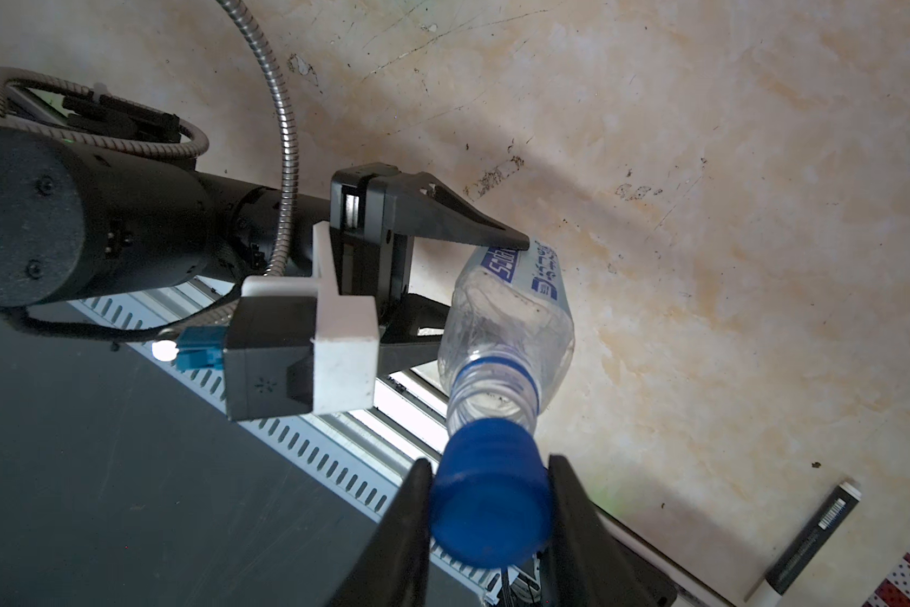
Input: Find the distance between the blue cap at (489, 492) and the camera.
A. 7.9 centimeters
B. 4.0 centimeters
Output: A.
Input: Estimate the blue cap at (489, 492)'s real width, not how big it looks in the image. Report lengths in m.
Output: 0.026 meters
